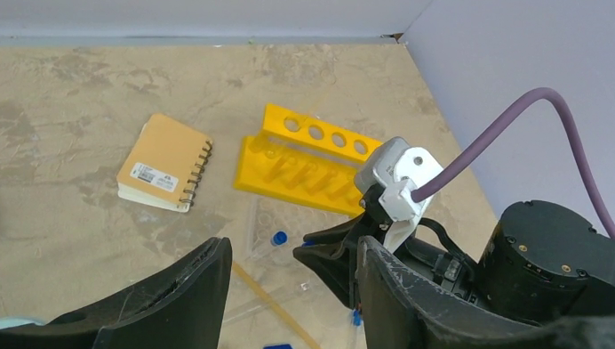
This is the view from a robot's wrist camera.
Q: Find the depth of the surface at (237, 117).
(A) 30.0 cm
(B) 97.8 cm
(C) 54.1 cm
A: (C) 54.1 cm
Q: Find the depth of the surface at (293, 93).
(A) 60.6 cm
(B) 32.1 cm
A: (A) 60.6 cm
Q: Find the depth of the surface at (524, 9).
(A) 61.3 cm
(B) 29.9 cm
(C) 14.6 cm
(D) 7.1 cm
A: (A) 61.3 cm
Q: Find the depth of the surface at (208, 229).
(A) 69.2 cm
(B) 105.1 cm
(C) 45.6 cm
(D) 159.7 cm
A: (C) 45.6 cm
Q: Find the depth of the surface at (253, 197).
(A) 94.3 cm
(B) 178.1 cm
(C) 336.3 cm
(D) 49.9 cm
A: (D) 49.9 cm
